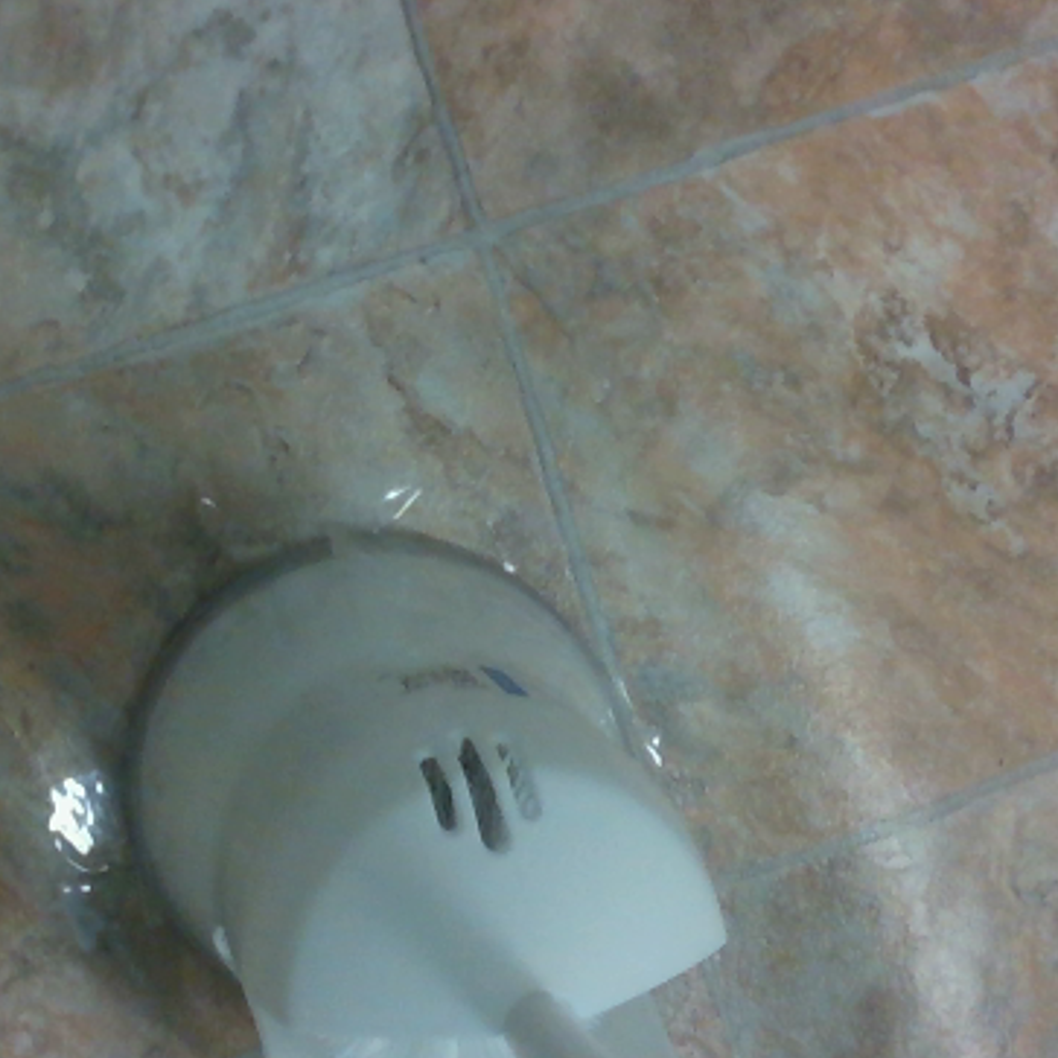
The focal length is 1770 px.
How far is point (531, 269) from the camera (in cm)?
49.4
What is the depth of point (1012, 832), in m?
0.527
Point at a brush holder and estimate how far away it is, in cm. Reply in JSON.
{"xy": [412, 802], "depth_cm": 33.6}
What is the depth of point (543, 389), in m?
0.498
